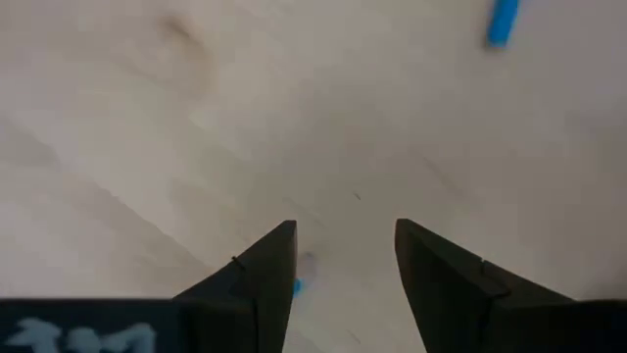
(1) gripper has to go left to reach the blue pen near (502,23)? Reply YES or NO.
Solution: NO
(2) How far away along the pointing direction is the blue pen near (502,23) from the gripper fingertips in millimetres? A rough figure will do.
Solution: 38 mm
(3) From the end effector's own viewpoint, up or down to point at the blue pen near (502,23)?
Solution: up
